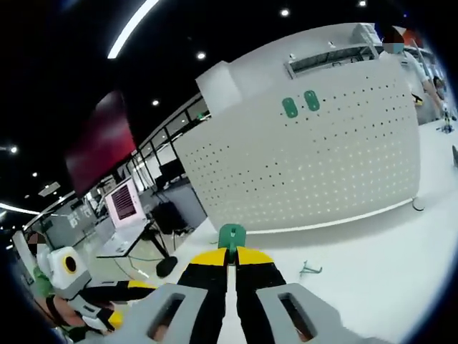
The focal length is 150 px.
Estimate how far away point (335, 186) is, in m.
0.296
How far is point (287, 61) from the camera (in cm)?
149.0
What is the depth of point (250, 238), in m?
0.450
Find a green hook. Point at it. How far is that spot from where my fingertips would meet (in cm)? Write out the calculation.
Where the fingertips would meet: at (243, 238), depth ≈ 12.8 cm
Green hook: at (232, 236), depth ≈ 12.9 cm
Ahead = object depth - fingertip depth = 12.9 - 12.8 = 0.1 cm
Right of the fingertips ≈ -1.1 cm
Down from the fingertips ≈ -0.2 cm
Straight-line distance = sqrt(ahead^2 + right^2 + down^2) = sqrt(0.1^2 + (-1.1)^2 + (-0.2)^2) = 1.1 cm
